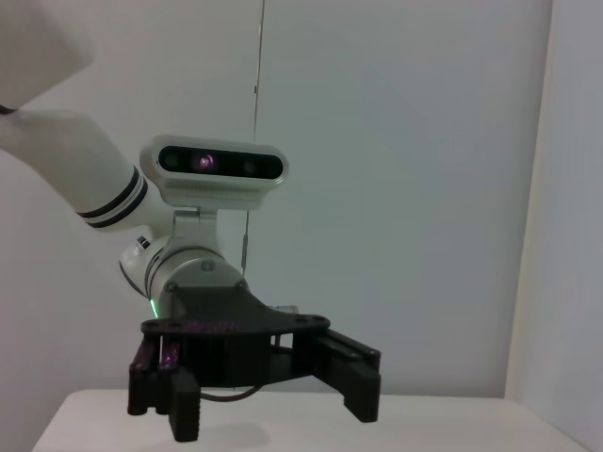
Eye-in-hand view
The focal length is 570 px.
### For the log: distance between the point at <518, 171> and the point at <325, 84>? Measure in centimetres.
27.9 centimetres or so.

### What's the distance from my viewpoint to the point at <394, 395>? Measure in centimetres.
Roughly 73.0 centimetres.

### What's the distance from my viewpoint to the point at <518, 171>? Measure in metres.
Roughly 0.751 metres.

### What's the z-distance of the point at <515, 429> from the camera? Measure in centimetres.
Close to 65.2 centimetres.

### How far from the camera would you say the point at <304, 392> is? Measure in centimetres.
Depth: 69.3 centimetres.

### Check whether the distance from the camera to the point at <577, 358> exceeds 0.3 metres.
Yep

